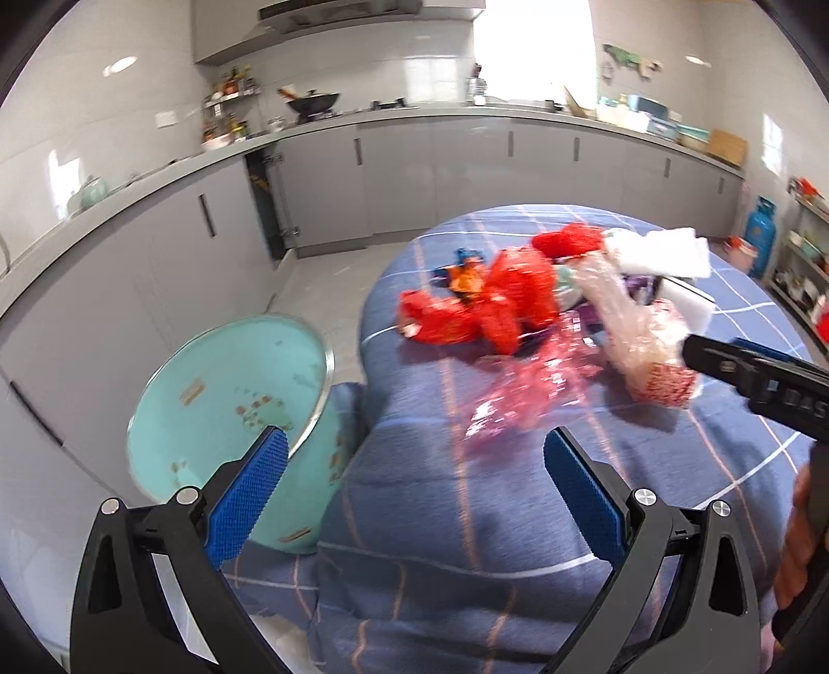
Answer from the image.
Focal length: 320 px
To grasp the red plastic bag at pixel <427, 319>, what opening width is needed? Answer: Best guess: 1.2 in.
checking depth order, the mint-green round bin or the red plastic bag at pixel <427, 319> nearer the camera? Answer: Closer: the red plastic bag
